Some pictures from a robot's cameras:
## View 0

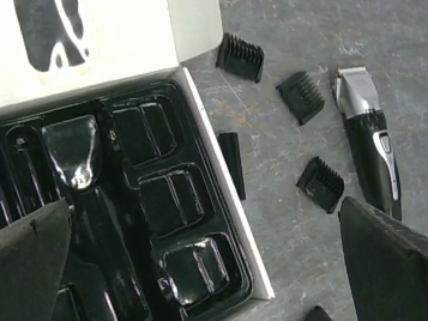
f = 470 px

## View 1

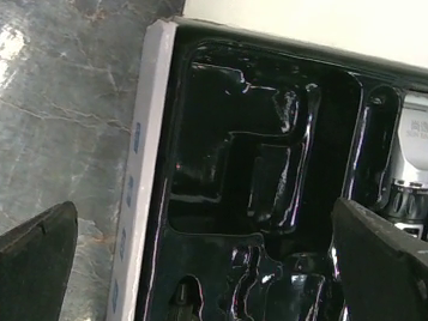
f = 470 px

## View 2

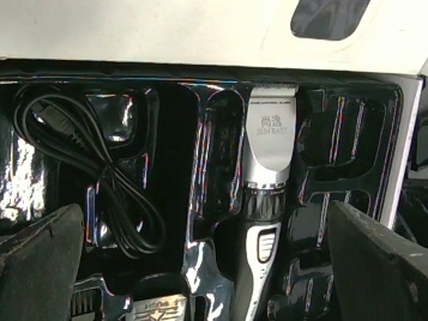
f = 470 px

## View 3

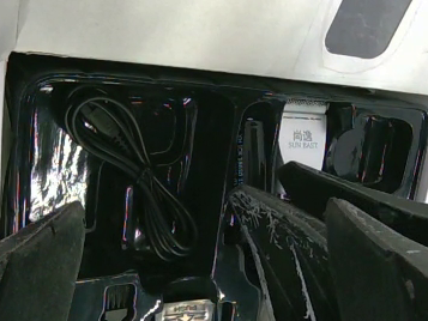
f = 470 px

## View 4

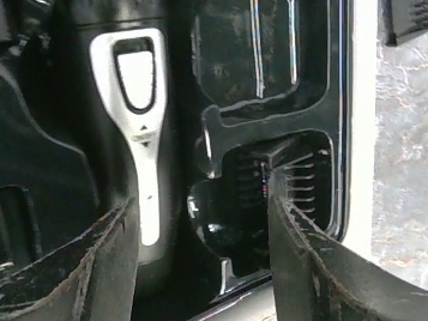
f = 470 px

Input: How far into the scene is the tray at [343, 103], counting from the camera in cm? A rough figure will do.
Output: 19cm
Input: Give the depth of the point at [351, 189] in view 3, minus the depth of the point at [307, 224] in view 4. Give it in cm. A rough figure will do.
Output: 11cm
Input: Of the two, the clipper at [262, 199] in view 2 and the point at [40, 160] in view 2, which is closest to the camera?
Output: the point at [40, 160] in view 2
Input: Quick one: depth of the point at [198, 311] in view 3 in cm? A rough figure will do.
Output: 27cm
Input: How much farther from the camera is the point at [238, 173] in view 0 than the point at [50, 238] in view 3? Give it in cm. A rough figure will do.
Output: 33cm
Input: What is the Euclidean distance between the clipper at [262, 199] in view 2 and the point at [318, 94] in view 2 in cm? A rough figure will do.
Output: 7cm
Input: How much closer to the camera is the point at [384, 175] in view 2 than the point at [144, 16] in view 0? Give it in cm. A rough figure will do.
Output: 5cm
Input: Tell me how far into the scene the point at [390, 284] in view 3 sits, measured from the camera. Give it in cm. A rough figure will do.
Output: 10cm
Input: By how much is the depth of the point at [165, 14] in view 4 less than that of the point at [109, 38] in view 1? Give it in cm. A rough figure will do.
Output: 11cm
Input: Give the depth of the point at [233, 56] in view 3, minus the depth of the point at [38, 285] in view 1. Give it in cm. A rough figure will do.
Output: 10cm
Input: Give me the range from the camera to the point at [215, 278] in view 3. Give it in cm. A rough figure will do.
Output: 27cm
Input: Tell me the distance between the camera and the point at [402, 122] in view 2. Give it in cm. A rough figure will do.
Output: 30cm
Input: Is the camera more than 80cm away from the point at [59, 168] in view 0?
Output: no
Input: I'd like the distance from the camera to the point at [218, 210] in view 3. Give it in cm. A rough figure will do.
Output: 26cm
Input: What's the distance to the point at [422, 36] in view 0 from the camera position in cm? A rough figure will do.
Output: 63cm
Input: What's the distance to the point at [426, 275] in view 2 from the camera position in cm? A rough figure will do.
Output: 9cm
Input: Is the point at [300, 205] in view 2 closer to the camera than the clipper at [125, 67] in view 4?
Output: no
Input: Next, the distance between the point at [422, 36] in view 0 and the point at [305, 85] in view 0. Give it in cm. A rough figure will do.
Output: 24cm
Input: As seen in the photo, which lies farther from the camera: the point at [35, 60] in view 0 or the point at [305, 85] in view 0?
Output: the point at [305, 85] in view 0
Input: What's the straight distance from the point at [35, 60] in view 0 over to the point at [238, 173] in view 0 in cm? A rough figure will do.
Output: 21cm
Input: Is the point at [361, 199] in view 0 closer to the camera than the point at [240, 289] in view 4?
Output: no
